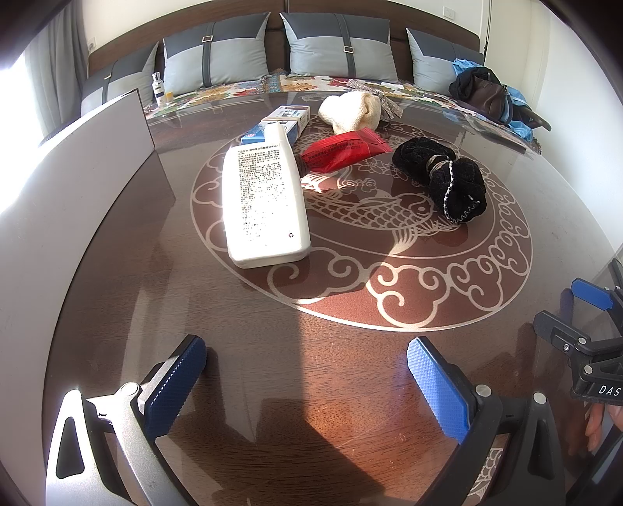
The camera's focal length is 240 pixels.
Q1. The white flat bottle seen at (267, 198) vs the red packet seen at (346, 150): is the first one nearer the camera? Yes or no?
A1. yes

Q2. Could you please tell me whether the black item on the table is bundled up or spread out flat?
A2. The black item is bundled up.

Q3. closest to cam between the point seen at (444, 177) and the small bottle seen at (157, 88)?
A3. the point seen at (444, 177)

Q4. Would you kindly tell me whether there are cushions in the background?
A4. Yes, there are cushions lined up in the background.

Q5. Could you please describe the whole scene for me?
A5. A glossy brown table with a decorative fish design holds a white bottle, a small box, a red packet, a cream cloth and a black bundle. Gripper jaws with blue pads reach in from the bottom edge, and another gripper is visible at the right. Behind the table, grey cushions are lined up against a brown backrest.

Q6. Calculate the distance from the round dark table seen at (311, 369) to the red packet seen at (346, 150).
A6. 15.2 cm

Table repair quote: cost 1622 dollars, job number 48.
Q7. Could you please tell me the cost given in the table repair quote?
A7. The cost given in the quote is 1622 dollars.

